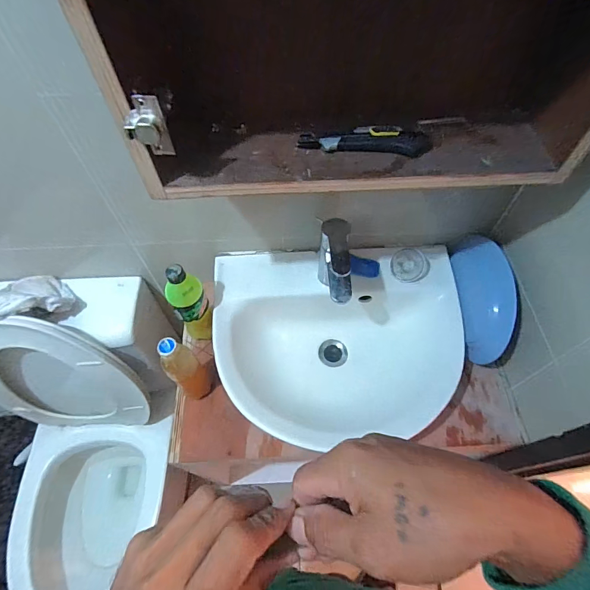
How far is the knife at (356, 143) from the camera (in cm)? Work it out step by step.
Edges: (299, 136), (432, 144)
Physical size parallel to the image plane ≈ 16.2 cm
Apparent size = √((432 - 299)² + (144 - 136)²) = 133 px
Focal length ≈ 360 px
Distance = focal length × physical size / apparent size = 360 × 16.2 / 133 = 43.8 cm
